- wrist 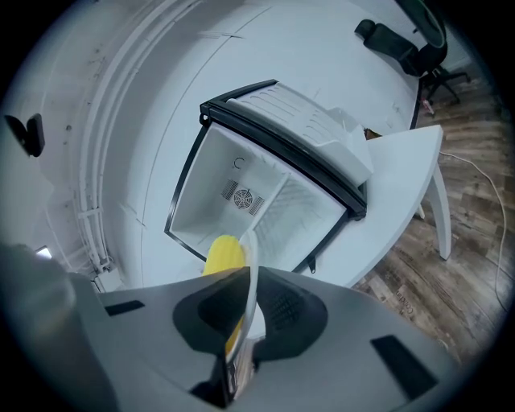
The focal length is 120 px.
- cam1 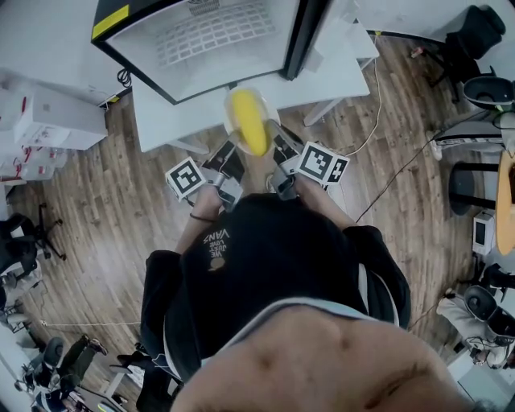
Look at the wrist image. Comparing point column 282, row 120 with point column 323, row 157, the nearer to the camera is point column 323, row 157.
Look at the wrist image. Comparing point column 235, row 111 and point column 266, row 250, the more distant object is point column 266, row 250.
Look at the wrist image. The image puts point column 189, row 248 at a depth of 377 millimeters.
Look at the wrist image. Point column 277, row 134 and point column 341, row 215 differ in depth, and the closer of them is point column 277, row 134.
